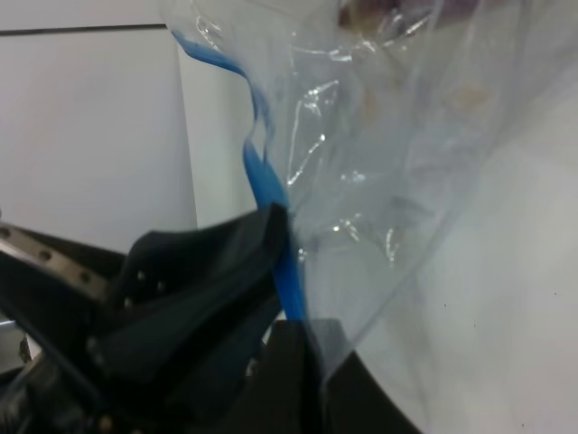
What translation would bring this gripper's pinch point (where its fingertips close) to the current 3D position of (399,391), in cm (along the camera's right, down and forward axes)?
(6.7, 7.9, 23.0)

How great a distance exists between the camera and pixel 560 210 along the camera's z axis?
0.703 feet

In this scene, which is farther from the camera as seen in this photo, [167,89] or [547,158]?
[167,89]

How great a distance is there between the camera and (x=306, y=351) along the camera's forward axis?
10.1 cm

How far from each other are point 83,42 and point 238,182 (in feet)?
1.05

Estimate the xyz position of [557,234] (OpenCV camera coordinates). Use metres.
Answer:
(0.107, 0.006, 0.217)

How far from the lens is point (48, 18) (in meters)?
0.72

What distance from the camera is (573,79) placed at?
198mm

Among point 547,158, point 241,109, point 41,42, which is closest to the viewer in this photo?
point 547,158

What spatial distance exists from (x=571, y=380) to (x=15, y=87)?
73.5 centimetres

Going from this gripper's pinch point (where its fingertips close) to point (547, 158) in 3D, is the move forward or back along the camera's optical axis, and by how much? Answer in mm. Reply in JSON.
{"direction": "forward", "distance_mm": 94}

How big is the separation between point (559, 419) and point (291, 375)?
189 mm

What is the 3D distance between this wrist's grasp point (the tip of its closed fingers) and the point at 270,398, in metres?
0.04

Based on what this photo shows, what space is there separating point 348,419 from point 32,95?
0.77m

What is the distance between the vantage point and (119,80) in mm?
768

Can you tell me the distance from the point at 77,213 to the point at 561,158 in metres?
0.75

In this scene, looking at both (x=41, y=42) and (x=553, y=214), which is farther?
(x=41, y=42)

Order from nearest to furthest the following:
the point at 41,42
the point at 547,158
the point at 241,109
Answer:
1. the point at 547,158
2. the point at 241,109
3. the point at 41,42

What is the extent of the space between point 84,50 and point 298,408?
75.3cm

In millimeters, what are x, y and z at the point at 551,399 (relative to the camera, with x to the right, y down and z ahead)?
(112, 76, 234)

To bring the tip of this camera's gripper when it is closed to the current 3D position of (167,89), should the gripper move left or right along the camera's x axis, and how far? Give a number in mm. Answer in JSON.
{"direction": "left", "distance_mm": 178}

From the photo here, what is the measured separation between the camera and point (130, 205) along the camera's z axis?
856 mm

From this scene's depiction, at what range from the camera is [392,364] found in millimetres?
351

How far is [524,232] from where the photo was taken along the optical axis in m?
0.23

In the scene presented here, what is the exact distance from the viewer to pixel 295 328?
110 mm

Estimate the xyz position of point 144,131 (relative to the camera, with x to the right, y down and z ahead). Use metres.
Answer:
(-0.211, -0.132, 0.809)
